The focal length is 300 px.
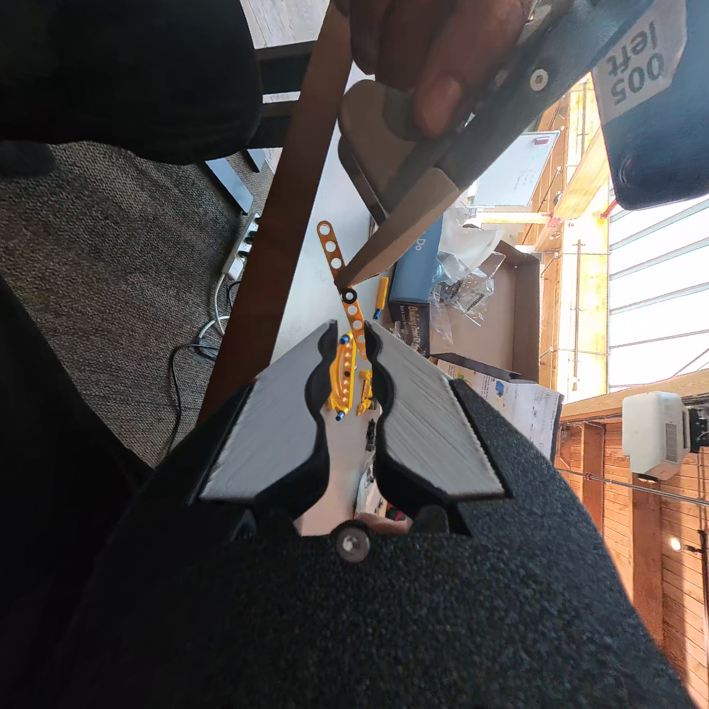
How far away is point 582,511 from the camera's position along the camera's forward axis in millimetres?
61

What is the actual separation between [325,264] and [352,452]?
0.234 m

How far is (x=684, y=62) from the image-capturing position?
0.113 meters

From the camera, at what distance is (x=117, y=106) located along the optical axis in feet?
0.582

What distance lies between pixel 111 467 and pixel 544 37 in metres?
0.260

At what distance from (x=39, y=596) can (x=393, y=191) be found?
24.4cm

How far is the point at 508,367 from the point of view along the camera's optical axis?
677 millimetres

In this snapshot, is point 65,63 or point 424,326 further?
point 424,326

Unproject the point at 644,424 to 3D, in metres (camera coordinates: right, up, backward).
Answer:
(2.537, -0.612, -2.602)

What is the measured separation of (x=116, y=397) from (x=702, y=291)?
6532 millimetres

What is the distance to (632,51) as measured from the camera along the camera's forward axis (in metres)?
0.125

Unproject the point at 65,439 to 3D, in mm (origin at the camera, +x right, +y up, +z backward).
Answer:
(-137, -40, -141)

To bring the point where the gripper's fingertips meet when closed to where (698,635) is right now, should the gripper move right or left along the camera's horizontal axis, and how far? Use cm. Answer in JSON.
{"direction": "right", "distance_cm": 335.2}

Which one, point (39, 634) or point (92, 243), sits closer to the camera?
point (39, 634)

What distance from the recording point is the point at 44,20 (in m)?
0.126

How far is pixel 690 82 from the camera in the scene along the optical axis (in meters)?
0.115

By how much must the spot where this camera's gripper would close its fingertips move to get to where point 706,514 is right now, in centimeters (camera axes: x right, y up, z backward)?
(350.0, -160.3, -280.1)

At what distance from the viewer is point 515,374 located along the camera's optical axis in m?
0.623

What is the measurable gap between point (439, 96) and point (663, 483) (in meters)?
5.079

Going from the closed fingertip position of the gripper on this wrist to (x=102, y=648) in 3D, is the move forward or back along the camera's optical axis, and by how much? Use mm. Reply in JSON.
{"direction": "back", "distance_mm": 110}

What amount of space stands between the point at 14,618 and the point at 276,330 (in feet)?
0.561

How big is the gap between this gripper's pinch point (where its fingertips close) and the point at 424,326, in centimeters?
32.7

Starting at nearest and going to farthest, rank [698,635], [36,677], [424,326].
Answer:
1. [36,677]
2. [424,326]
3. [698,635]

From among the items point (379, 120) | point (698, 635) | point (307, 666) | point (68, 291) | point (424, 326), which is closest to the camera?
point (307, 666)

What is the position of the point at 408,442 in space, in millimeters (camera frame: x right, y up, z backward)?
(14, -22, -76)

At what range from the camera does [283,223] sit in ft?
0.556

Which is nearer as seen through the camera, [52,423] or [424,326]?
[52,423]
